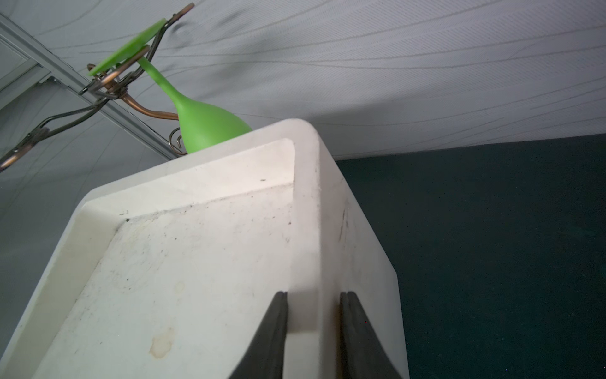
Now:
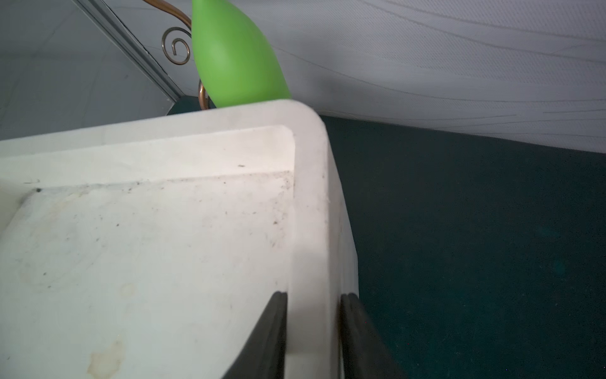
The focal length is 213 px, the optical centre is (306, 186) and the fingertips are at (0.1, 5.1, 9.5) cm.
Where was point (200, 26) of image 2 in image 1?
[185, 125]
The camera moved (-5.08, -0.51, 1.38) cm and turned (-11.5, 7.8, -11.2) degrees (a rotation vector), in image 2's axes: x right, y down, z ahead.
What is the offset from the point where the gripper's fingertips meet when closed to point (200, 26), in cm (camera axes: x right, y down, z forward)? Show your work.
In image 1: (185, 125)
Lens distortion: small
With the camera's turn undone = (185, 125) rotated by (11.5, -7.8, 11.2) degrees = (150, 35)
Shift in x = 150 − 200 = -50 px
Pixels from centre = 150 − 306 = -156 px
Depth = (focal length × move right − pixels from centre × move ahead) ÷ shift = (213 × (-5.08) − (-156) × 1.38) ÷ (-50) = (-1082.04 − (-215.28)) ÷ (-50) = -866.76 ÷ (-50) = 17.3 cm
Right of the camera ≈ -8.6 cm
Down from the camera ≈ -12.1 cm
Offset = (right, down, depth) − fingertips = (-8.6, -12.1, 17.3) − (0.1, 5.1, 9.5) = (-8.7, -17.2, 7.8) cm
Would the fingertips close on that exact spot? no
